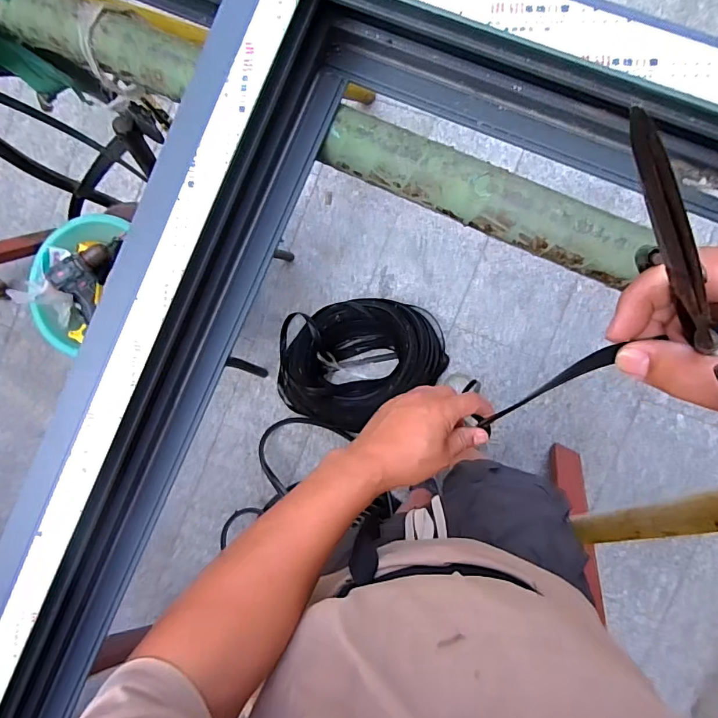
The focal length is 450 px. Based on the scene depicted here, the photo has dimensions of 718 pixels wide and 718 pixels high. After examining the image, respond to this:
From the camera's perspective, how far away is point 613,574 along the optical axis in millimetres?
1347

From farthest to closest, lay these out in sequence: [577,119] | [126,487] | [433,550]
[433,550] → [126,487] → [577,119]

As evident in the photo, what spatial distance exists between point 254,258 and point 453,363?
1118 millimetres

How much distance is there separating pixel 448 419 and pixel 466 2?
1.120 ft

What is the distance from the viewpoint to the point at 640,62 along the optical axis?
0.266 m

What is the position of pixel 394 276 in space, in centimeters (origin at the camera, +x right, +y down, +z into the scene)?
(11.3, -26.4, 145.6)

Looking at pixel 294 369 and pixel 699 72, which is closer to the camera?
pixel 699 72

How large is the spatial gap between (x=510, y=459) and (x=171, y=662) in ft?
4.008

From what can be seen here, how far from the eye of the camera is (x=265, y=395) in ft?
4.977

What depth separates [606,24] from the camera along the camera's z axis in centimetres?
27.0

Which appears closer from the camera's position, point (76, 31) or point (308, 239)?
point (76, 31)

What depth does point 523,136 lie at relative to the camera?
0.356 metres

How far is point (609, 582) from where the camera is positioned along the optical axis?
1.351 m

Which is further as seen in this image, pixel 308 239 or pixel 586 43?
pixel 308 239

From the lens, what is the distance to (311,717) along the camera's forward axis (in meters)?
0.256

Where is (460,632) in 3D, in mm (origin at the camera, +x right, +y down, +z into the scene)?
(71, 190, 315)

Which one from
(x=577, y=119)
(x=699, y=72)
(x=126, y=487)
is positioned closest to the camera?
(x=699, y=72)

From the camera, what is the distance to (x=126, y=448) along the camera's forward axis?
1.113 feet

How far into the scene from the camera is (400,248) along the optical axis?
4.795 feet

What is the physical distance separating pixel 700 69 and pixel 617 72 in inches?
1.74

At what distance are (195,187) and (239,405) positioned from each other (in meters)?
1.265

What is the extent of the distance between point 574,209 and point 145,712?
448 mm

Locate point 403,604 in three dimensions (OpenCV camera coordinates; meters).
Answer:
(0.034, 0.187, 0.345)
